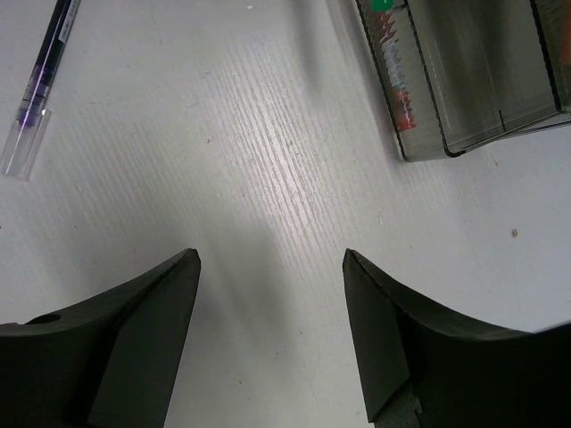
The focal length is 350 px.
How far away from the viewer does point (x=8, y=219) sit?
Looking through the camera, point (x=8, y=219) is about 0.21 meters away.
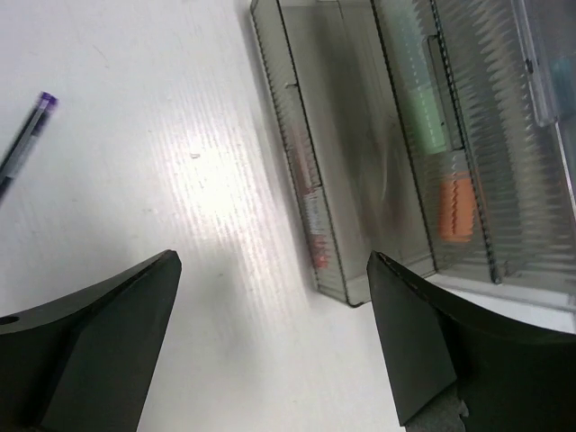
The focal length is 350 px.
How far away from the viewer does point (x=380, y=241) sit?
Looking through the camera, point (x=380, y=241) is about 0.31 meters away.
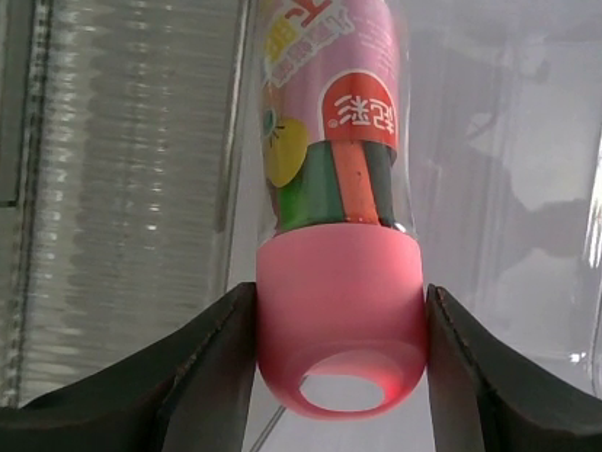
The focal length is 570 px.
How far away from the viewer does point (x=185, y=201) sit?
Looking through the camera, point (x=185, y=201) is about 0.13 meters away.
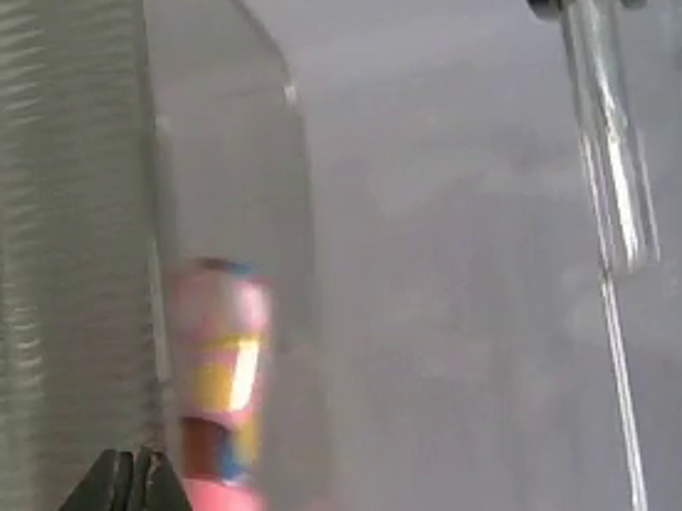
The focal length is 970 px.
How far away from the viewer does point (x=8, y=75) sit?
Looking through the camera, point (x=8, y=75) is about 0.26 meters away.
